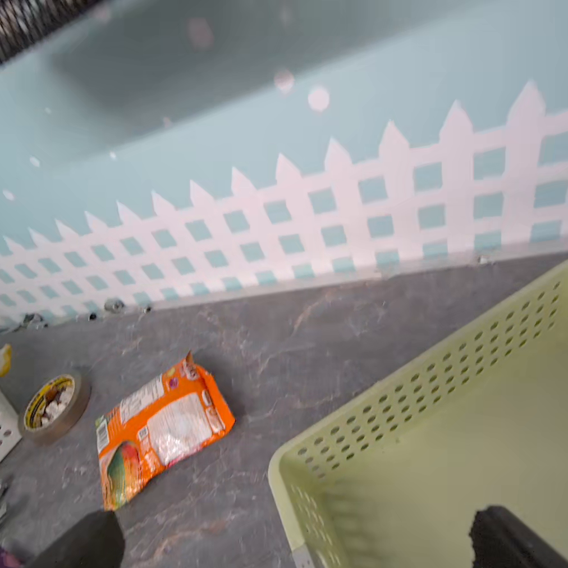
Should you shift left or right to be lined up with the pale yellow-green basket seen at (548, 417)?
It's right for the pale yellow-green basket seen at (548, 417).

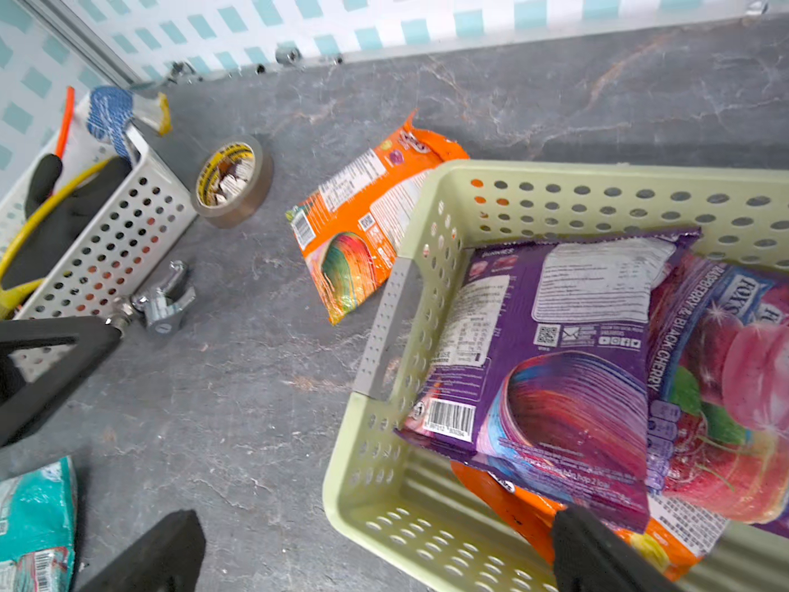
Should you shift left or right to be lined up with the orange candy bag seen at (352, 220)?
It's left for the orange candy bag seen at (352, 220).

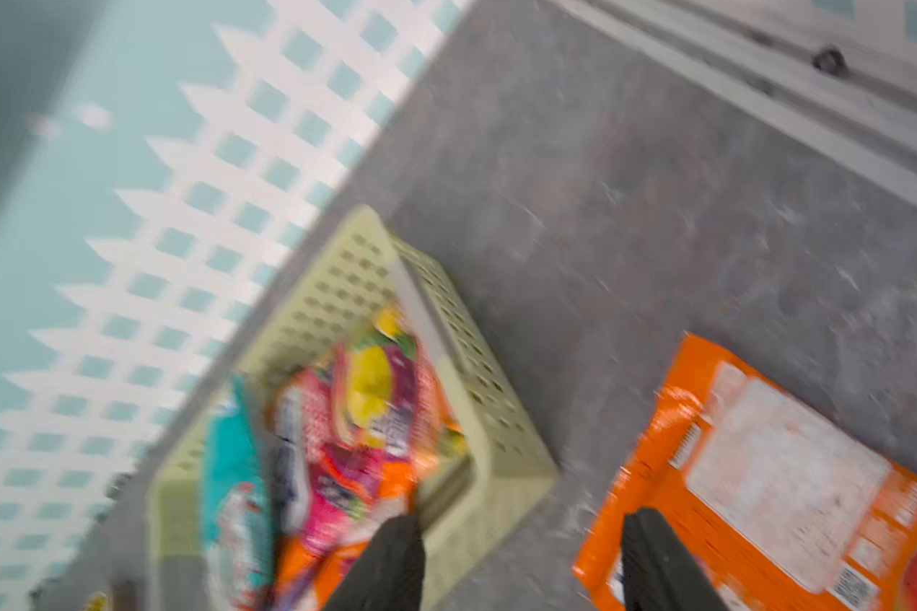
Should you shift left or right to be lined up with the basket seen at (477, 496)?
It's left for the basket seen at (477, 496).

